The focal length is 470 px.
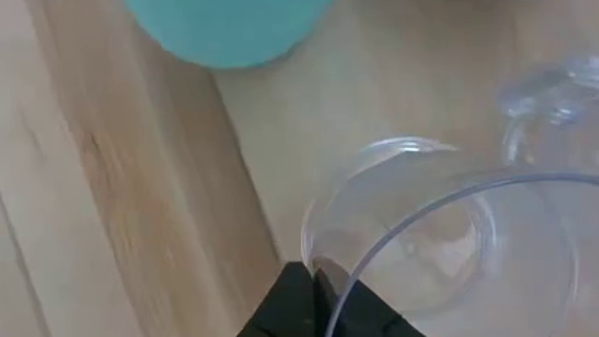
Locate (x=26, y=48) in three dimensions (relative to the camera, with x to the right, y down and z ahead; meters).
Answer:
(-0.138, -0.061, 0.230)

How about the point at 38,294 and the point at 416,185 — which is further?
the point at 38,294

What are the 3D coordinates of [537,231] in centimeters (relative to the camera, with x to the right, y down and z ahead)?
(9.5, 2.6, 19.8)

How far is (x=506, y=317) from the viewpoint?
0.193 metres

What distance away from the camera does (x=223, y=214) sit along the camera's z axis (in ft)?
0.768

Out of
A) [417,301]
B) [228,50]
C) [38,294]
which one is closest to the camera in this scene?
[228,50]

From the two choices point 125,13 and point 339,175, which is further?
point 125,13

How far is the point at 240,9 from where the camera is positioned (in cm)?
12.2

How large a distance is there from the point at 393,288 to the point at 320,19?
0.111m

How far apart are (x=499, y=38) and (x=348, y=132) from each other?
7.3 centimetres

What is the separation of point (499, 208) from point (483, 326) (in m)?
0.047

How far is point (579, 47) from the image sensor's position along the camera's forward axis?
0.678ft

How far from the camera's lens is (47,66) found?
230 mm

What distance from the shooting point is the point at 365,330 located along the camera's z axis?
0.234 feet

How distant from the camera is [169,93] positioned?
23.5cm

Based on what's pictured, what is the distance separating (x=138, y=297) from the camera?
22.7 centimetres

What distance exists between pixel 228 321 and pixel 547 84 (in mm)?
177

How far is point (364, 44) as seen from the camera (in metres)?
0.197

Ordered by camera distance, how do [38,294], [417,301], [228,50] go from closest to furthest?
[228,50]
[417,301]
[38,294]

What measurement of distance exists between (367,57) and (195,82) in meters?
0.089

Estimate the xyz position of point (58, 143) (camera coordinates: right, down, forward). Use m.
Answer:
(-0.121, -0.013, 0.228)

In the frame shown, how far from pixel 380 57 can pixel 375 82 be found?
0.40 inches
